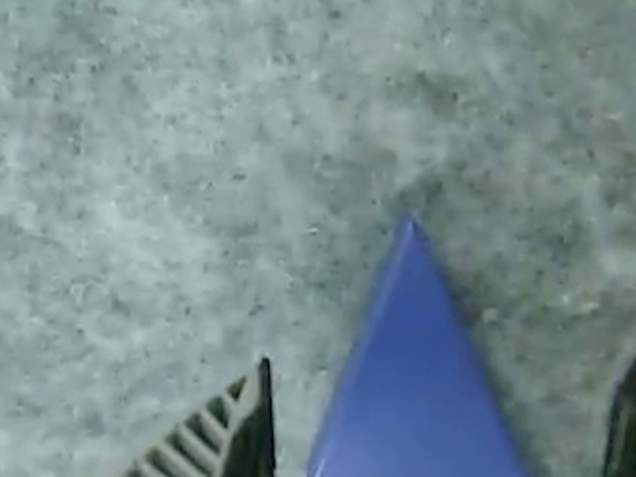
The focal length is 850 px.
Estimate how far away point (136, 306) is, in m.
0.148
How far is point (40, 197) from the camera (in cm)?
14.3
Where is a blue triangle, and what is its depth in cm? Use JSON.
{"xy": [412, 442], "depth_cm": 14.6}
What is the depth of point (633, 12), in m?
0.143
